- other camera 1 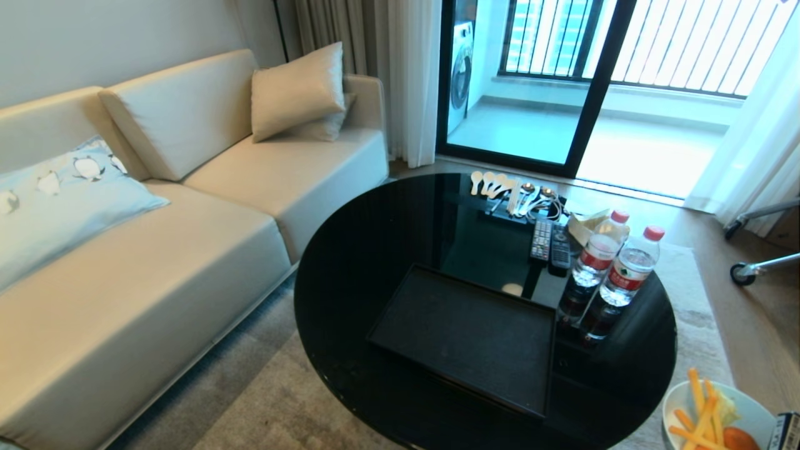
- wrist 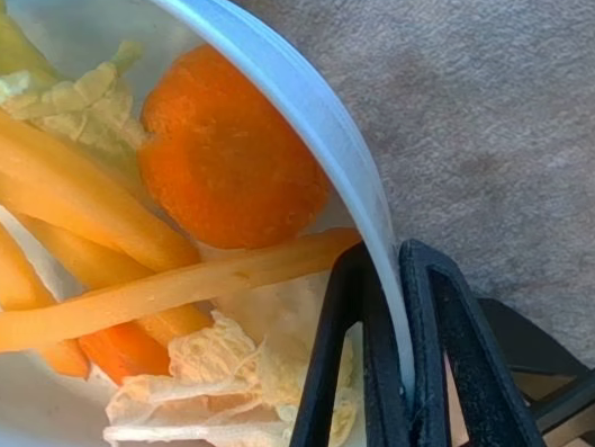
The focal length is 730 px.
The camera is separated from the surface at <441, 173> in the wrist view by 74cm.
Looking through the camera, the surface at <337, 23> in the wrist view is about 72cm away.
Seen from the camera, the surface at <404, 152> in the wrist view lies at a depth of 74cm.
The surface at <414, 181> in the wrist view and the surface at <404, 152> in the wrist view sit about 3cm from each other.
